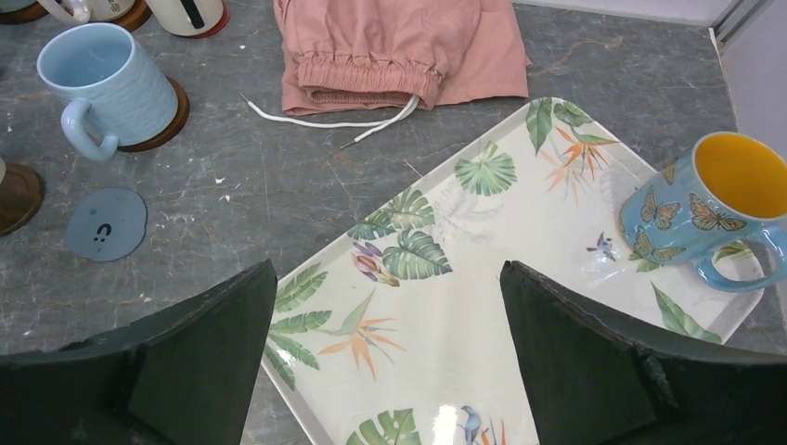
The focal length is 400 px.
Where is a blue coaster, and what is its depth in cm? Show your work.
Pixel: (105, 231)
Endpoints: (68, 224), (145, 224)
Apparent size = 145 - 68 = 77 px
Actual size ~ 8.2 cm
Depth = focal length * actual size / apparent size = 400 * 8.2 / 77 = 42.6 cm
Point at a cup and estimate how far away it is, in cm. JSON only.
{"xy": [712, 203], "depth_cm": 31.5}
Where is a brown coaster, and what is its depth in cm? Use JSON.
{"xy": [23, 183], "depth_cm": 43.5}
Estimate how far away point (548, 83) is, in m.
0.51
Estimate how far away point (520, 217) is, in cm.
42.8
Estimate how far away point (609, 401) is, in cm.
7.6
